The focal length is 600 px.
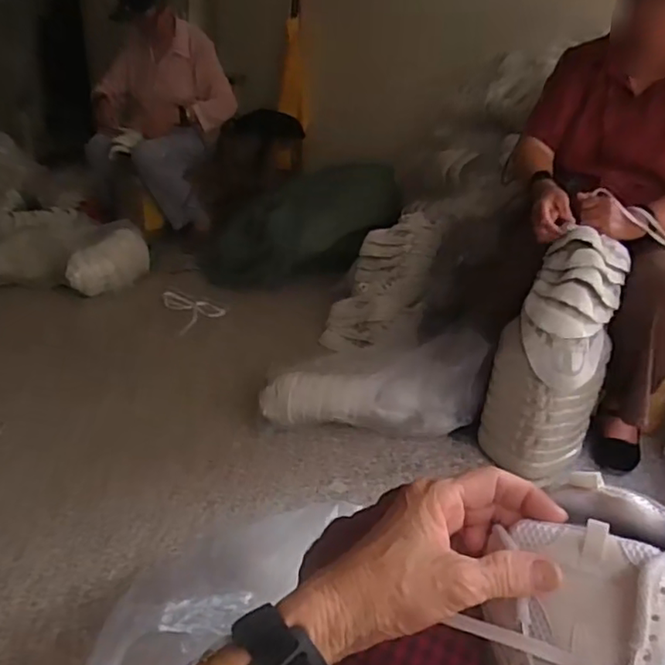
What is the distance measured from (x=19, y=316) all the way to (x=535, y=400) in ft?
4.67

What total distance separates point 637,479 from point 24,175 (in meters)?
2.30

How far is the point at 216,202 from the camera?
2445mm

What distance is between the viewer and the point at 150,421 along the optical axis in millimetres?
1299

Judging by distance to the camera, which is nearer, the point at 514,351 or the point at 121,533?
the point at 121,533

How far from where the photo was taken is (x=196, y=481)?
1167 mm

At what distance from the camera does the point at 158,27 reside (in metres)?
2.19

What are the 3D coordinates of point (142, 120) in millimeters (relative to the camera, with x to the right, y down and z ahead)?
(-713, -797, 2267)

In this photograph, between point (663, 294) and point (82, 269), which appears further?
point (82, 269)

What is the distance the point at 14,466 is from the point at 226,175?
61.48 inches

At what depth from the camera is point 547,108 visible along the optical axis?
135.7 cm

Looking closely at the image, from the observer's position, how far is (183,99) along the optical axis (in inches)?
89.90

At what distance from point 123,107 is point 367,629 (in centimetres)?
238.1

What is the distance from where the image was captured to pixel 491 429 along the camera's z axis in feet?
4.10

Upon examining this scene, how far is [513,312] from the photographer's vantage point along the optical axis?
3.953 ft

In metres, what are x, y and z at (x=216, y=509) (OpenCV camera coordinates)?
(-0.212, 0.326, 1.108)

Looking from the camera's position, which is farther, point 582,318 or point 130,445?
point 130,445

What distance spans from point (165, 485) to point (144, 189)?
4.718 feet

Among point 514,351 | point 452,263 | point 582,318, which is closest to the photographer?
point 582,318

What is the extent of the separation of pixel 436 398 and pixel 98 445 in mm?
707

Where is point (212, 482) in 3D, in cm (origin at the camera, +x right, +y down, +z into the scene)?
(-23.3, 29.0, 117.0)

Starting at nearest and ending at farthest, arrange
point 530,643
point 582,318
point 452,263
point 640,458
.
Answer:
point 530,643
point 582,318
point 640,458
point 452,263

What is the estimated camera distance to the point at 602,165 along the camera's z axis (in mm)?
1259
